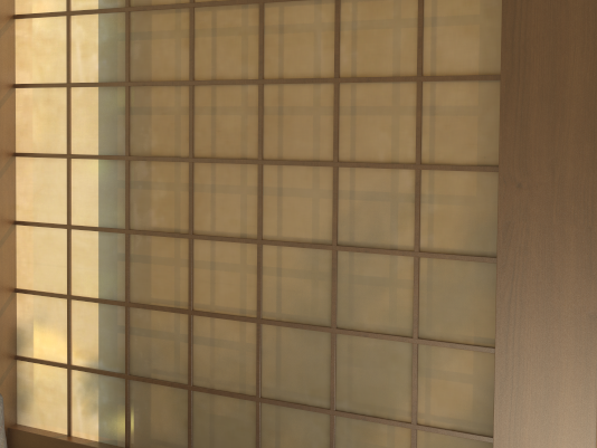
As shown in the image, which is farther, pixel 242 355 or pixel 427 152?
pixel 242 355

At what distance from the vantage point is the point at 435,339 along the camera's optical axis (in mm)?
2890

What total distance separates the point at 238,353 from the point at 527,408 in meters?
0.93

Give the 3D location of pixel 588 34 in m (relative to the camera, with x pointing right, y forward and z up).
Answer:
(0.72, 2.54, 0.48)

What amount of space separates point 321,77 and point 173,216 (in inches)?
27.2

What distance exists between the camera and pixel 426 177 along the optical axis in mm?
2857

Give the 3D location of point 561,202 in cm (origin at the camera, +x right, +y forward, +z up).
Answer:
(67, 261, 6)

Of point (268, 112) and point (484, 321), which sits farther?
point (268, 112)

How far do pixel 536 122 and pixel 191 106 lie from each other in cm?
111

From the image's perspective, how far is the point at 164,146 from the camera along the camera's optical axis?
324cm

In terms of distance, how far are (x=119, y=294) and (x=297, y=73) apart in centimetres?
100

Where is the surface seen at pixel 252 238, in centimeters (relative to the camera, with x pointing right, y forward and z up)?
(-15, 313, -5)

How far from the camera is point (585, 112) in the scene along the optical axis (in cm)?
256

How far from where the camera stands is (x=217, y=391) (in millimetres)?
3225

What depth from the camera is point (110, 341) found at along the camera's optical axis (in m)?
3.41

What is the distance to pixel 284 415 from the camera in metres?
3.13

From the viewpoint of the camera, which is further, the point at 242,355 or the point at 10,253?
the point at 10,253

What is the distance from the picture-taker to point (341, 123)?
2957mm

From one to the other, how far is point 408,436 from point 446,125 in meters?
0.91

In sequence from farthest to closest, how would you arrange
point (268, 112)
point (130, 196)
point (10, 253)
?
point (10, 253) → point (130, 196) → point (268, 112)

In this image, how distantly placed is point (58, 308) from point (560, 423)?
1755 mm

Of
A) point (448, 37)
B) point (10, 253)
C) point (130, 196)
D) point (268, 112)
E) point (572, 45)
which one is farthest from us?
point (10, 253)

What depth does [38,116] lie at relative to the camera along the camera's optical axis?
11.4 ft
